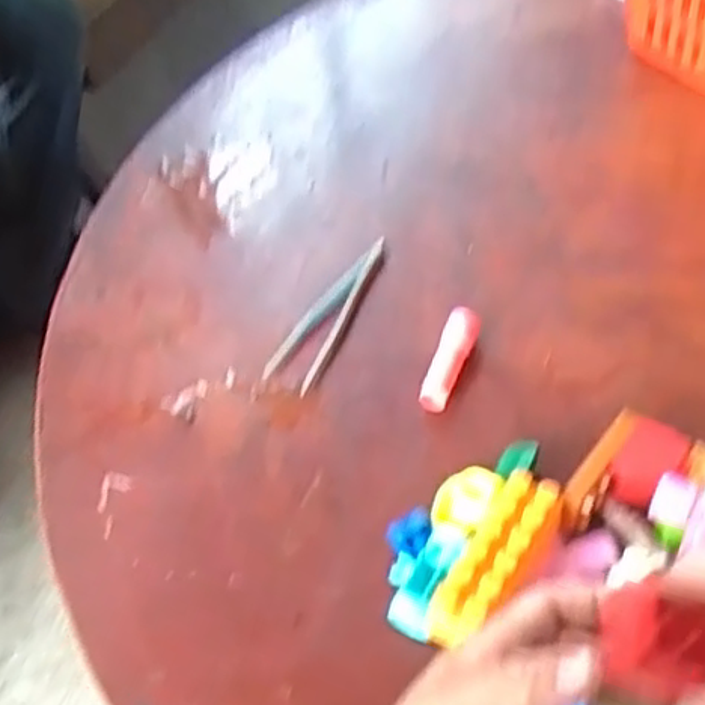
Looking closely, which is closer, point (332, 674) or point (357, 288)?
point (332, 674)

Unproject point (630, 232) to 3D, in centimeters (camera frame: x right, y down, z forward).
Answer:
(18.0, -7.7, 60.4)

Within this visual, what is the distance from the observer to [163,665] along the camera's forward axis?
17.84 inches

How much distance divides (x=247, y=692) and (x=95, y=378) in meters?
0.222

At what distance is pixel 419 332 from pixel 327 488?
11.6 centimetres

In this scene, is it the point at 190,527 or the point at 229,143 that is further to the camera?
the point at 229,143

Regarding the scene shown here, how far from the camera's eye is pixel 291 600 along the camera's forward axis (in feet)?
1.549

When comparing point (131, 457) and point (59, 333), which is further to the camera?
point (59, 333)

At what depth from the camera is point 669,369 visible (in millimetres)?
536

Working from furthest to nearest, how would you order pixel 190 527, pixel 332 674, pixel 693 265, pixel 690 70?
pixel 690 70 → pixel 693 265 → pixel 190 527 → pixel 332 674

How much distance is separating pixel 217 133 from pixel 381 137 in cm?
12.7

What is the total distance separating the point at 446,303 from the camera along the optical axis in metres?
0.576

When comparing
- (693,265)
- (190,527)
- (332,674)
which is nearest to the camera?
(332,674)

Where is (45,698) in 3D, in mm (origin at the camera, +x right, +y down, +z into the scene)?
(-335, 378, 1006)

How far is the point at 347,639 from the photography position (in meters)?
0.463

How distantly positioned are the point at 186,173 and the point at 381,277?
0.619ft

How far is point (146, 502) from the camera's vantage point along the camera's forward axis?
519 mm

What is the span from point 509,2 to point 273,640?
22.59 inches

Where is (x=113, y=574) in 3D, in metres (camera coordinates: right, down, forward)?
(-0.128, 0.119, 0.496)

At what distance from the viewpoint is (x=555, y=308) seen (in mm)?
567

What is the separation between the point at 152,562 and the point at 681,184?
16.57 inches

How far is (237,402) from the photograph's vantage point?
21.83 inches

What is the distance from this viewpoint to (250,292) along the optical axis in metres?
0.608
